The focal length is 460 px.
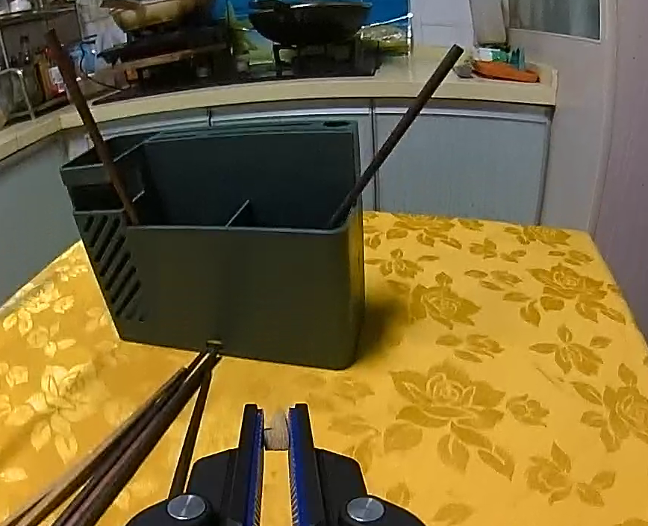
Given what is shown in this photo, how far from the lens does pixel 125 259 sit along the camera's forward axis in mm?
326

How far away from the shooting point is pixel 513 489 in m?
0.23

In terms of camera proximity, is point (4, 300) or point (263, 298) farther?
point (4, 300)

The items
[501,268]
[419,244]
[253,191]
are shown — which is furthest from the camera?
[419,244]

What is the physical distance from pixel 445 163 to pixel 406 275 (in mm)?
602

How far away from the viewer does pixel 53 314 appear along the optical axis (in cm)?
41.8

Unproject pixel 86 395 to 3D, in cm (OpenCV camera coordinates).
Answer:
(-18.6, 10.2, 31.6)

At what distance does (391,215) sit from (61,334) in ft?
1.29

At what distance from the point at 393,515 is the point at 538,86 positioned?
985mm

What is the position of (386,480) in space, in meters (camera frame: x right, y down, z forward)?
(0.039, 0.126, 0.248)

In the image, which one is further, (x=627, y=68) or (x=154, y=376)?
(x=627, y=68)

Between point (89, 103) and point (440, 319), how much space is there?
1.23m

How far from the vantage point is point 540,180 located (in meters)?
0.94

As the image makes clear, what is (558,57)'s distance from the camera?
2.584 feet

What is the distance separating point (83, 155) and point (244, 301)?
176 mm

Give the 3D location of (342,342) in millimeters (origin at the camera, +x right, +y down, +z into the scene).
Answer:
(13, 56, 321)

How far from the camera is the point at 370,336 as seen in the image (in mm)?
365

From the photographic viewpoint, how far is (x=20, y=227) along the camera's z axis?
0.94 meters

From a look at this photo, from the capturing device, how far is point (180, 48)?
1.06m

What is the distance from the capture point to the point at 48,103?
3.981 ft

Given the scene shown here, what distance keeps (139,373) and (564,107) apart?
0.87 meters

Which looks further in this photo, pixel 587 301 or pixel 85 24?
pixel 85 24

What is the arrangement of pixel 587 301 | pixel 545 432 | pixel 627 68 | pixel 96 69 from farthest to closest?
pixel 96 69
pixel 627 68
pixel 587 301
pixel 545 432
